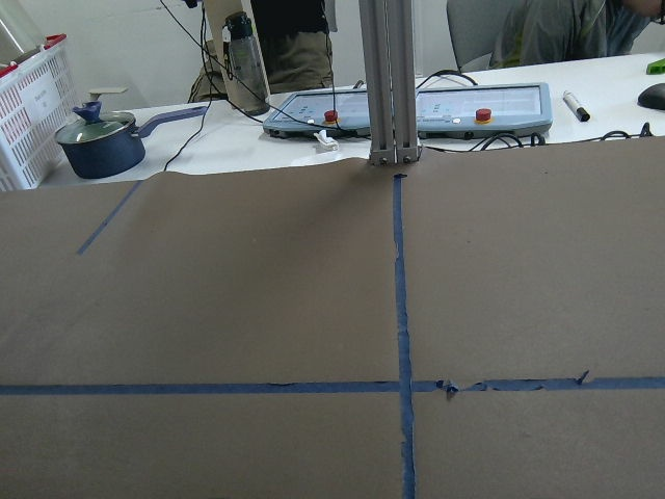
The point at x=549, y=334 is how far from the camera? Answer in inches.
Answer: 15.6
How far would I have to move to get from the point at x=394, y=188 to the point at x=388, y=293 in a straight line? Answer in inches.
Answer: 8.0
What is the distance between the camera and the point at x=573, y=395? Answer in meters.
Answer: 0.348
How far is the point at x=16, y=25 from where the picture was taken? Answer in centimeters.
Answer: 110.0
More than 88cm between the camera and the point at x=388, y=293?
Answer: nope
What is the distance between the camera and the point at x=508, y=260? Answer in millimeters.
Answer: 479
